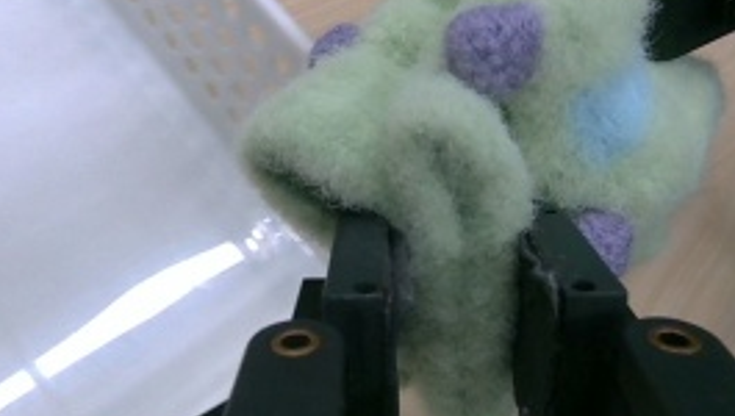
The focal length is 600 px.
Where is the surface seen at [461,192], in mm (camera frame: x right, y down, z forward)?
(14, -2, 88)

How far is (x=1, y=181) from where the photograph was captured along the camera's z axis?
23.5cm

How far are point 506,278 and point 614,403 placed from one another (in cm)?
2.5

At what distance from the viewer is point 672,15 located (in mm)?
117

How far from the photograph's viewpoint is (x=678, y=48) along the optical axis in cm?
12.4

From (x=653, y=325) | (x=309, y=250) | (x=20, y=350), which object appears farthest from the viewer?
(x=309, y=250)

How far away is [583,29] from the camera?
0.290ft

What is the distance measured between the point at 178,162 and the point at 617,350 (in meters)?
0.22

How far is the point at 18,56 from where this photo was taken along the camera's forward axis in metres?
0.26

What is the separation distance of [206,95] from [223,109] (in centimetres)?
1.2

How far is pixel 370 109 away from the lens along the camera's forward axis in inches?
3.64

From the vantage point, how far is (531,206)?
9.2cm

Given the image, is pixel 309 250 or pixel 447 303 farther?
pixel 309 250

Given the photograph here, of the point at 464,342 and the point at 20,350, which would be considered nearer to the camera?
the point at 464,342

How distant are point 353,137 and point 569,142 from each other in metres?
0.03

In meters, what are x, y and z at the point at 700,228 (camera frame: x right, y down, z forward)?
(0.196, 0.012, 0.342)

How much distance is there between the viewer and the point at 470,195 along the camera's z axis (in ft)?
0.29

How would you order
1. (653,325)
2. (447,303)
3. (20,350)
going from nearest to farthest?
(653,325), (447,303), (20,350)

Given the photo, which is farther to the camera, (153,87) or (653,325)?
(153,87)

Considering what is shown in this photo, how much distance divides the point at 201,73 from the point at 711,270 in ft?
0.95

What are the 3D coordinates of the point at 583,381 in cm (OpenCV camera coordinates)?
(2.7, 2.2, 7.4)

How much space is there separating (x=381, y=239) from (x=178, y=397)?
15.9 centimetres

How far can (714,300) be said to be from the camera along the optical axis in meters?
0.32
